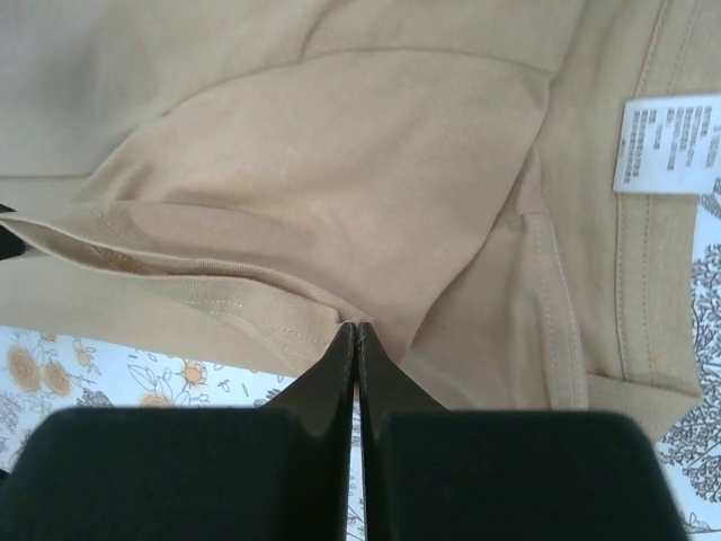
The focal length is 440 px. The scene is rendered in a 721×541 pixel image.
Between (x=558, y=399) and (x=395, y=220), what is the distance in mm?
94

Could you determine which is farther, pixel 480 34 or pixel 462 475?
pixel 480 34

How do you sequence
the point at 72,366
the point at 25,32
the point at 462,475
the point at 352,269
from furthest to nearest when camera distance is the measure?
the point at 72,366
the point at 25,32
the point at 352,269
the point at 462,475

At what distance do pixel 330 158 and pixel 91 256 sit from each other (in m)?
0.10

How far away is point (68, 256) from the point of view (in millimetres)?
176

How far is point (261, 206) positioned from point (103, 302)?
0.510ft

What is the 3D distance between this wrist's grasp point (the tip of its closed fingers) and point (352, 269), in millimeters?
52

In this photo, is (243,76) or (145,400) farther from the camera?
(145,400)

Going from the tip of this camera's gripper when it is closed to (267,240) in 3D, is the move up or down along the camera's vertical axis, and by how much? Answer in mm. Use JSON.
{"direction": "up", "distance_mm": 35}

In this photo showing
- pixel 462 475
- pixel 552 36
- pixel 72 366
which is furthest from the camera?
pixel 72 366

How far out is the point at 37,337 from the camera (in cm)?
33.0

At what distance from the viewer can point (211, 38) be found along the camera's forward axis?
0.20 meters

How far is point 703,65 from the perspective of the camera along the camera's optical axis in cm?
14.5

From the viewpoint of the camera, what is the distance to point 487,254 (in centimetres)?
18.0

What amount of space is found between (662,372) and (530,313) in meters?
0.06

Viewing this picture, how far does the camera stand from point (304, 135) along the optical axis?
0.19 m

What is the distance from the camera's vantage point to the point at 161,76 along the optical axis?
0.22 meters

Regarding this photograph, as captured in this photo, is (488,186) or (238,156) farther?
(238,156)

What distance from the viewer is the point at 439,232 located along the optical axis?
0.18m

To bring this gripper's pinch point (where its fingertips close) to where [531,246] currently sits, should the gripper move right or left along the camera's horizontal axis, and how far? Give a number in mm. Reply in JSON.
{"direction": "right", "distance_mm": 66}

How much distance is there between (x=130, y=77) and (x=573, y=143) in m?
0.22

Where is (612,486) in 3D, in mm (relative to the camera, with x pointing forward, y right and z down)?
(30, 17, 15)

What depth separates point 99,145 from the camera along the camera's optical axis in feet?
0.83

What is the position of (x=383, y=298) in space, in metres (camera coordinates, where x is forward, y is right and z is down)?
(0.192, 0.010, 0.010)

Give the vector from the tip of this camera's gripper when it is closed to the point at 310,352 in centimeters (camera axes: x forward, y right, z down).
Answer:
(2.2, -1.8, 1.0)

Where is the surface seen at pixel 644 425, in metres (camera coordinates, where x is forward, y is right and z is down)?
(0.176, 0.114, 0.060)
